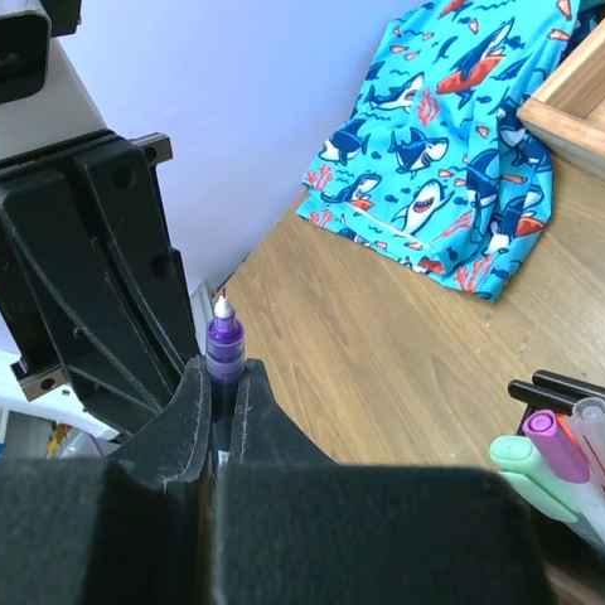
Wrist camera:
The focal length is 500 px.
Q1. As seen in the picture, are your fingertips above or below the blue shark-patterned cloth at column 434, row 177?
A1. below

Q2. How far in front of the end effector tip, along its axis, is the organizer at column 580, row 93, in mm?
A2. 297 millimeters

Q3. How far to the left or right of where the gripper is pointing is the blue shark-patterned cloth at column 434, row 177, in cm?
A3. 20.1 centimeters to the right

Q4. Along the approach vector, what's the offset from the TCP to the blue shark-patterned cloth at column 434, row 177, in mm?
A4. 355 millimeters

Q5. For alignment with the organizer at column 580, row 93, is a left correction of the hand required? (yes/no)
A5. no

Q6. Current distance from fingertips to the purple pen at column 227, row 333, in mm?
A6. 38 millimeters

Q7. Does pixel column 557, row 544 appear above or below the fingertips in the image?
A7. below

